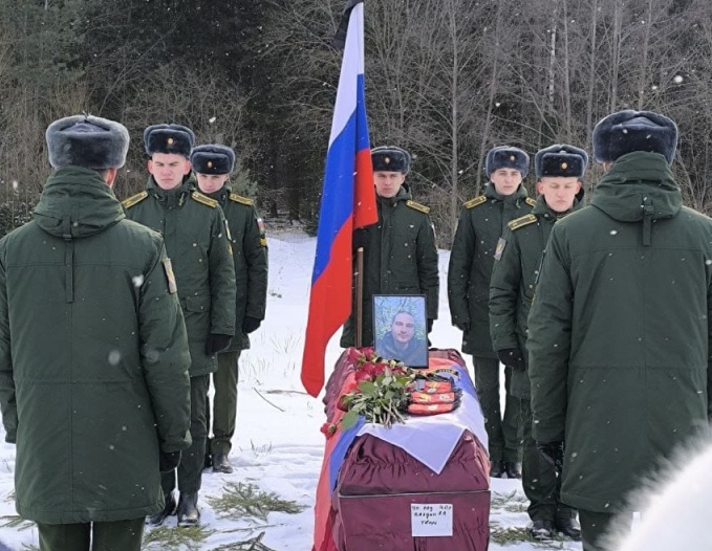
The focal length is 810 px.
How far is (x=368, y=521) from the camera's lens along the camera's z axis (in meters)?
3.07

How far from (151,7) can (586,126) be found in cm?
1259

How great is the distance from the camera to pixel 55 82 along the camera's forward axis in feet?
66.4

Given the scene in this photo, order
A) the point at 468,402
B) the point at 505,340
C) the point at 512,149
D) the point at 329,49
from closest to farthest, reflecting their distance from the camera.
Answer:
the point at 468,402 → the point at 505,340 → the point at 512,149 → the point at 329,49

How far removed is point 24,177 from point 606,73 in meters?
14.2

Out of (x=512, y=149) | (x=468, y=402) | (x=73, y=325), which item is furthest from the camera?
(x=512, y=149)

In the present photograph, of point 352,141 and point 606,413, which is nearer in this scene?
point 606,413

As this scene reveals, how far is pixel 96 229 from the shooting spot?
110 inches

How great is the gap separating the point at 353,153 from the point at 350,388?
5.73ft

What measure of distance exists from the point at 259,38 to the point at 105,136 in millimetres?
21544

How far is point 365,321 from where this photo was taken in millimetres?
5544

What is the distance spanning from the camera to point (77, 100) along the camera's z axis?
1980 centimetres

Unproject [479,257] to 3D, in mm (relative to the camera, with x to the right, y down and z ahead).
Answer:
(838, -124, 5506)

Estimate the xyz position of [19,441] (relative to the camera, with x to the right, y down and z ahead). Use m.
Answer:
(-1.21, 0.60, 2.91)

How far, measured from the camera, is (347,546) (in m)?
3.08

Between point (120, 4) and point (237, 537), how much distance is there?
21968 mm

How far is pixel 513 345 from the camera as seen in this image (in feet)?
14.5

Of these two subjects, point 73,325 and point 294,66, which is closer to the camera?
point 73,325

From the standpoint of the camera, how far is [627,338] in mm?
2890

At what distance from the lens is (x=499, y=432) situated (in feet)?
17.6

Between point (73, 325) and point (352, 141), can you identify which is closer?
point (73, 325)

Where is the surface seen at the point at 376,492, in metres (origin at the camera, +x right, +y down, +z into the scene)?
(0.08, 0.83, 3.09)

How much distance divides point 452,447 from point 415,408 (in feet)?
0.91
